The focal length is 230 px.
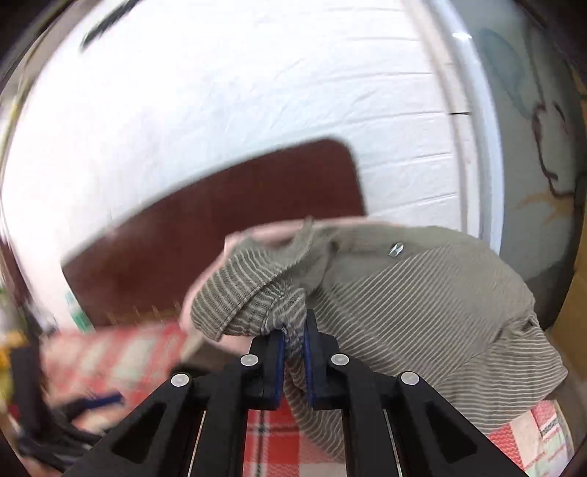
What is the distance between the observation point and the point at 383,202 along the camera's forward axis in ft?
1.209

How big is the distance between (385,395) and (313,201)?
31.3 centimetres

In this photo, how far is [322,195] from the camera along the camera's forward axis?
1.111 feet

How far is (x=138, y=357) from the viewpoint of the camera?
12.81 inches

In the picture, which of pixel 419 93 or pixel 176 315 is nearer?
pixel 419 93

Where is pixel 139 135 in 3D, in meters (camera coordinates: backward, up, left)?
(-0.314, 0.229, 0.299)

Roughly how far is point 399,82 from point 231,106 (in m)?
0.284

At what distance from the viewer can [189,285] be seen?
428 mm

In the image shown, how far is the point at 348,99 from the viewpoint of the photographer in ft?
0.957

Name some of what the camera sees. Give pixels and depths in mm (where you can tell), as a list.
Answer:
- white brick wall (219, 109): 312 mm
- striped shirt (421, 293)

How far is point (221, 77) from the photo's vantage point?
0.927 ft

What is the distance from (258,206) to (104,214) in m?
0.368

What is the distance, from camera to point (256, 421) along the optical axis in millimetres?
183

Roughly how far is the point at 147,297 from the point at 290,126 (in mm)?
462

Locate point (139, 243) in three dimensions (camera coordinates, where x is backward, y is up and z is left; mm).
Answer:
(-382, 24, 315)

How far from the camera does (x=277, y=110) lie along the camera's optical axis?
312 millimetres

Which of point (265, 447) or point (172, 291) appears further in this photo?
point (172, 291)

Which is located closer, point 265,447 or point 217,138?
point 265,447
